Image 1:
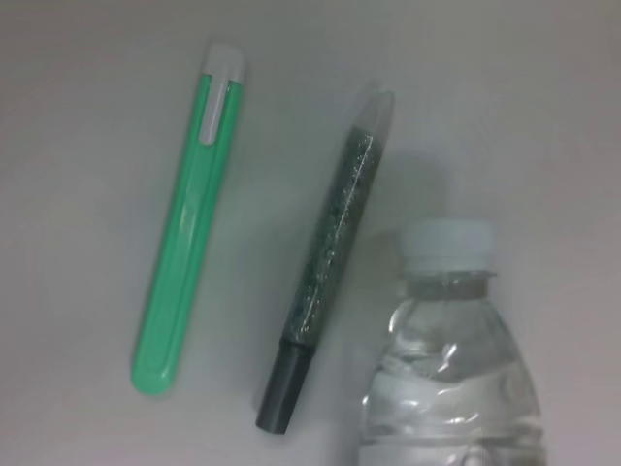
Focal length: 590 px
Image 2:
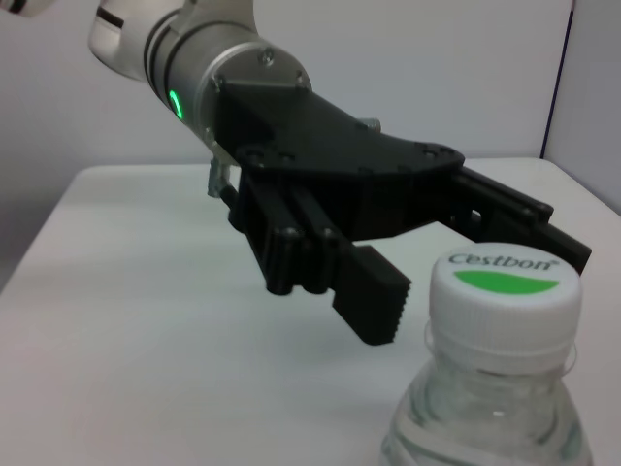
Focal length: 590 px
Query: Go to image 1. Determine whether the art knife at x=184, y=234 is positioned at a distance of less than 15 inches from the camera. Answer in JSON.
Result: {"value": true}
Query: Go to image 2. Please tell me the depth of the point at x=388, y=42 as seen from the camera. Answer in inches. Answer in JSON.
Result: {"value_in": 27.7}
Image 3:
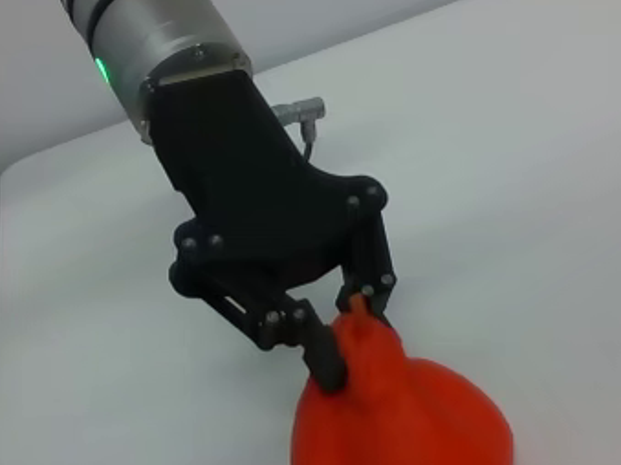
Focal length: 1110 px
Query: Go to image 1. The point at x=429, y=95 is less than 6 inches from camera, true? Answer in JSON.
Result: {"value": false}
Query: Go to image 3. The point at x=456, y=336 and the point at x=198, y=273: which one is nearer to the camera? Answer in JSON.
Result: {"value": "point at x=198, y=273"}
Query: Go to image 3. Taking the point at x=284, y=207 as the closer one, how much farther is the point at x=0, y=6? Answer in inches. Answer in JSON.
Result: {"value_in": 15.4}
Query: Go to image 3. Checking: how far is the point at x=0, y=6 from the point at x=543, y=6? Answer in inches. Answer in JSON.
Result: {"value_in": 15.7}
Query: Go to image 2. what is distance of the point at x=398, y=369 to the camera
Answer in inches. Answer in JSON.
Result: {"value_in": 16.2}
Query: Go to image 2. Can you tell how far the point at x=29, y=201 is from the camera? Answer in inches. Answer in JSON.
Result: {"value_in": 28.8}
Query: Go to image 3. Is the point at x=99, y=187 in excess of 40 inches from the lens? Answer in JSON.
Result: {"value": false}
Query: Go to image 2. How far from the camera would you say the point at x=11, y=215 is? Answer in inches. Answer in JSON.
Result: {"value_in": 29.0}
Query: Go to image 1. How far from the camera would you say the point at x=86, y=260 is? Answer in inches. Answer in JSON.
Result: {"value_in": 8.6}
